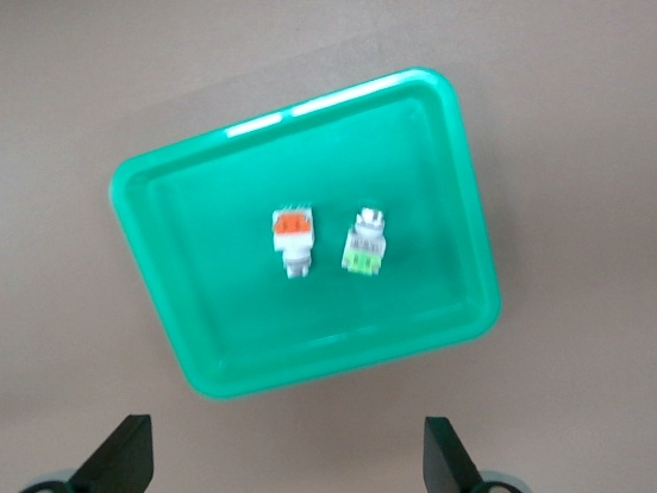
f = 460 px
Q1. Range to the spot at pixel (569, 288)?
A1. 46.9 cm

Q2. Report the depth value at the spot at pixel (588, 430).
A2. 50.8 cm

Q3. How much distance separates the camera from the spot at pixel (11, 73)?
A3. 43.0 cm

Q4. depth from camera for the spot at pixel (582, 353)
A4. 48.5 cm

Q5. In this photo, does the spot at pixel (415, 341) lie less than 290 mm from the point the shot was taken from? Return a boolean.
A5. False

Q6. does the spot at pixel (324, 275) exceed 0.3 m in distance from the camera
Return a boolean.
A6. True

